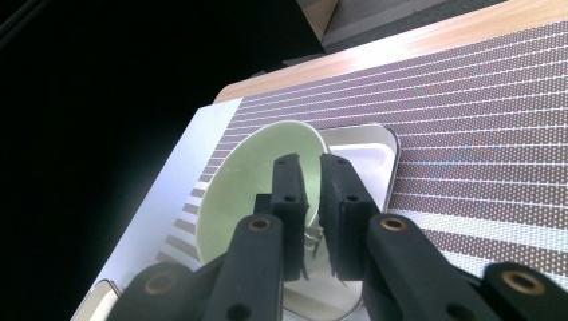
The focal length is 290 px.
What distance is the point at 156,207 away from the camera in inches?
17.51

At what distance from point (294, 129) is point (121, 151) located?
3.619 ft

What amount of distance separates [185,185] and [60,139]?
2.784ft

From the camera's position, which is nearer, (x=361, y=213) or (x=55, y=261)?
(x=361, y=213)

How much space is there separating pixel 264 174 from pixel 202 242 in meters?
0.08

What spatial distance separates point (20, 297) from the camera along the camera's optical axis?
90.3 cm

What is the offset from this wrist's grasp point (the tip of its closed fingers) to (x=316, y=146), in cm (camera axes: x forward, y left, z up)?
(9.7, -1.5, 1.6)

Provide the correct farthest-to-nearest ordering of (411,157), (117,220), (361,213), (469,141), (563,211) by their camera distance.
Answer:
(117,220) → (411,157) → (469,141) → (563,211) → (361,213)

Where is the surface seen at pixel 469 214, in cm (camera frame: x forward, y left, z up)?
(17.2, -11.1, -3.3)

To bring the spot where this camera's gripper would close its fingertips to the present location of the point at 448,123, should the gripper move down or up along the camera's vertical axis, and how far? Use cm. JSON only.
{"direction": "up", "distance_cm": 3.3}

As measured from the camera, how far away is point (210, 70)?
1415 millimetres

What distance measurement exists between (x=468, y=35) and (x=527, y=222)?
0.599 feet

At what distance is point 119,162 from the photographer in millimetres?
1115

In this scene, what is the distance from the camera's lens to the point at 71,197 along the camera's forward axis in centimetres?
100.4

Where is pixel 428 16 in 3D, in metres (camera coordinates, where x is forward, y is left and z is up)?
(1.267, -0.635, 0.627)

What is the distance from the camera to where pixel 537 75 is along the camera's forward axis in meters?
0.19

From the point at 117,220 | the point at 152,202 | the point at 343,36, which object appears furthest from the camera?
the point at 343,36

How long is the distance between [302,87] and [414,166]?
0.20m

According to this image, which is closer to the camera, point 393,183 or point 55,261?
point 393,183

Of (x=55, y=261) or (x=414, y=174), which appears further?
(x=55, y=261)

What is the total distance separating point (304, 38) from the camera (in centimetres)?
141.2

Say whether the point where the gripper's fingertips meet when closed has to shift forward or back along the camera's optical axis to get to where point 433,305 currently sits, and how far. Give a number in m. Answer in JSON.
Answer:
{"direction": "back", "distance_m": 0.064}

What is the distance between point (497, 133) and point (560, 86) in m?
0.04

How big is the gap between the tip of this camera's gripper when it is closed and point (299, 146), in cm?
11.8

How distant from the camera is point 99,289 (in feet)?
1.23

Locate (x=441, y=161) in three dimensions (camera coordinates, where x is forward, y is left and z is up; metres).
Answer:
(0.201, -0.110, -0.001)

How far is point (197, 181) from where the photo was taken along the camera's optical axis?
0.41 metres
